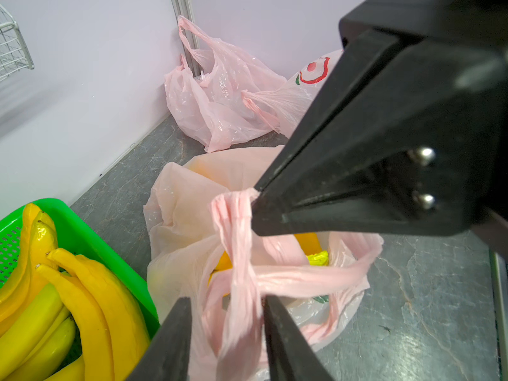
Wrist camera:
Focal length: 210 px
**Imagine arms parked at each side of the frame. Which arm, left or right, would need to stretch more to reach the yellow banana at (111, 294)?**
right

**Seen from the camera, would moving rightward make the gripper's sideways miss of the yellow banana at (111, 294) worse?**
yes

